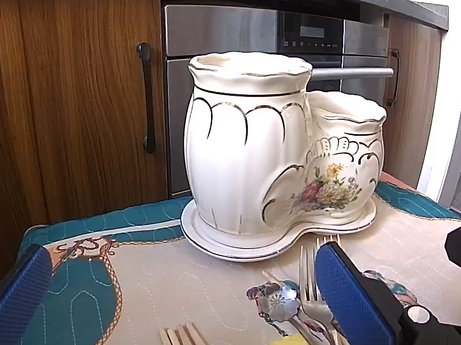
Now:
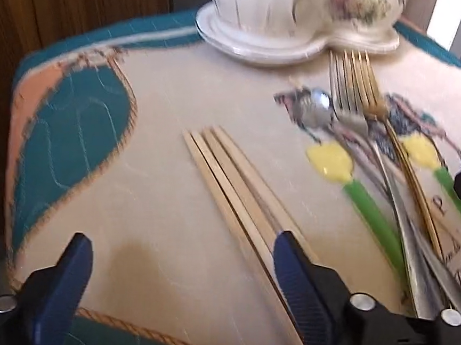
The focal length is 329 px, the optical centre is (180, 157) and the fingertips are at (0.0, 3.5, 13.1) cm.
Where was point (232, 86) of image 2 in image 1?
[208, 282]
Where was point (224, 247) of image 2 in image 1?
out of view
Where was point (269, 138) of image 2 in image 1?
[237, 332]
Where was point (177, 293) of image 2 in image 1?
out of view
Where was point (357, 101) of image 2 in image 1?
[323, 292]
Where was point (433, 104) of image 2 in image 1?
[406, 271]
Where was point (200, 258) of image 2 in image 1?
out of view
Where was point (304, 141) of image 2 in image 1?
[268, 335]
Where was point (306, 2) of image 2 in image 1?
[275, 206]
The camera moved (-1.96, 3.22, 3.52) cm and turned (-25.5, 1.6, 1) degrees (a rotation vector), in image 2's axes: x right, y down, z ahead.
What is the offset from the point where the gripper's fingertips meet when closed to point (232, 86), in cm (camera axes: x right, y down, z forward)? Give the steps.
In image 1: (208, 282)
Lens distortion: too large to triangulate
Depth by eye ≈ 21.5 cm
Right of the camera ≈ 3.5 cm
Down from the camera ≈ -4.8 cm
From the fingertips = (right, down, depth) - fingertips = (3.5, -4.8, 21.5) - (0.0, 3.5, 13.1) = (3.5, -8.3, 8.4) cm
Is that point where the fingertips would close? no
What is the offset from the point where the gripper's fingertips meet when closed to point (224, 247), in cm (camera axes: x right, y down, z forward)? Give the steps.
In image 1: out of view, so can't triangulate
Depth by eye ≈ 13.9 cm
Right of the camera = (x - centre x) * depth / focal length = (224 - 180) * 13.9 / 329 = 1.9 cm
Down from the camera = (y - centre y) * depth / focal length = (247 - 157) * 13.9 / 329 = 3.8 cm
From the fingertips = (right, down, depth) - fingertips = (1.9, 3.8, 13.9) - (0.0, 3.5, 13.1) = (1.9, 0.3, 0.8) cm
Is that point where the fingertips would close? maybe
